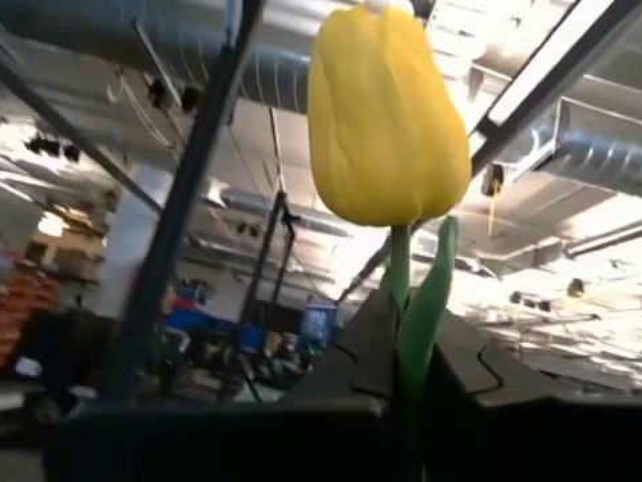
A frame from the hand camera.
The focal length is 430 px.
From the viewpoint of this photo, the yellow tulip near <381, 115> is 8.6cm away.
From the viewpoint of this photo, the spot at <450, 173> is 8.7cm away.
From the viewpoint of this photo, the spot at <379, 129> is 8.7cm away.
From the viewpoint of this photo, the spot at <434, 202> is 8.8cm away.
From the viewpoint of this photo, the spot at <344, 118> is 8.9cm away.
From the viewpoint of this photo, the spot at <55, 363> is 223.1cm away.
